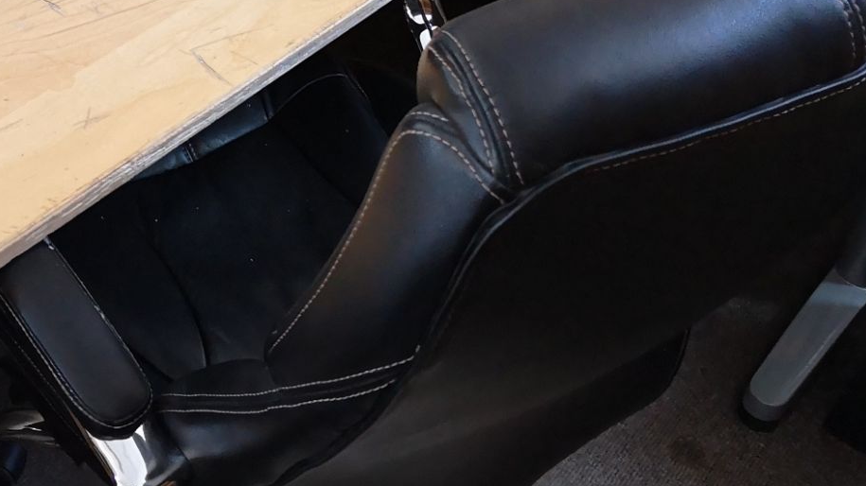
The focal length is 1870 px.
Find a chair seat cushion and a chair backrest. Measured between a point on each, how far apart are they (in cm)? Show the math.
Chair seat cushion: at (231, 223), depth ~ 161.7 cm
Chair backrest: at (610, 201), depth ~ 104.3 cm
Difference across the image ~ 22.3 cm
Depth difference = 161.7 - 104.3 = 57.4 cm
Total distance = sqrt(difference across the image**2 + depth difference**2) = sqrt(22.3**2 + 57.4**2) = 61.6 cm
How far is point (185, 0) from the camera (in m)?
1.485
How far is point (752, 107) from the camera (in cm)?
104.5
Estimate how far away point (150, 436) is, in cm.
133.4
